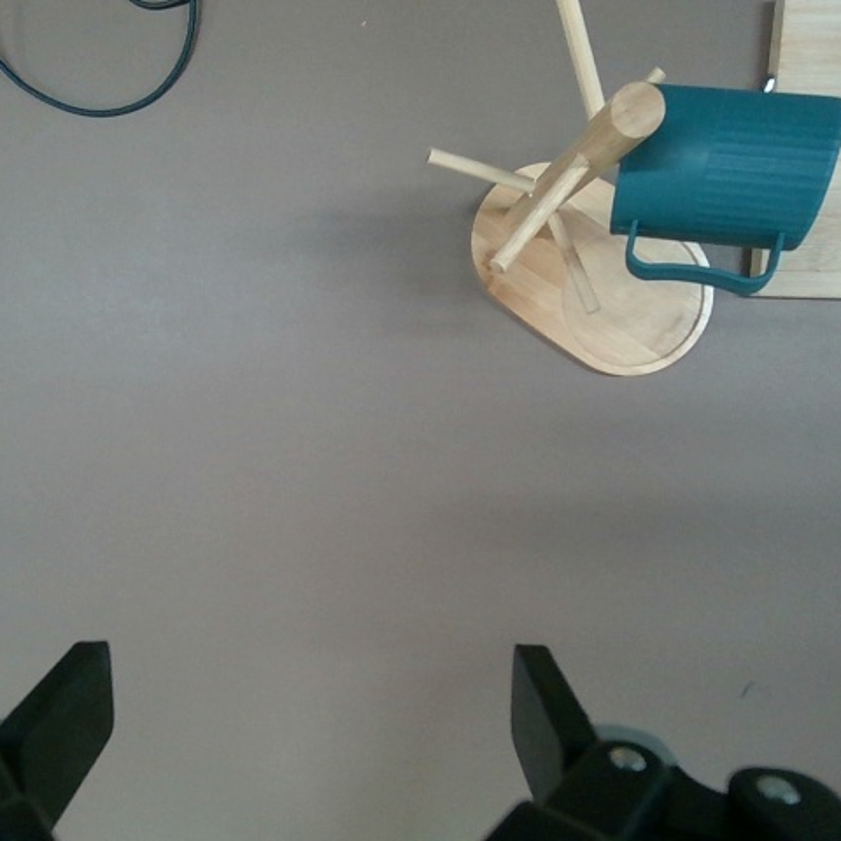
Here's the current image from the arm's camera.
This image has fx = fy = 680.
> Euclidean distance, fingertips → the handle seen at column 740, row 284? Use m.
0.34 m
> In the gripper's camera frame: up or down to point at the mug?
up
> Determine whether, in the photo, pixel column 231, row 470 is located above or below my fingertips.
above
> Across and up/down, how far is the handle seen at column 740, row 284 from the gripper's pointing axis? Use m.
0.23 m to the right, 0.12 m up
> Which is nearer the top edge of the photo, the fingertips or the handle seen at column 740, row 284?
the handle seen at column 740, row 284
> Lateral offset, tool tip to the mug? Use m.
0.20 m to the right
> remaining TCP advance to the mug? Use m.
0.18 m
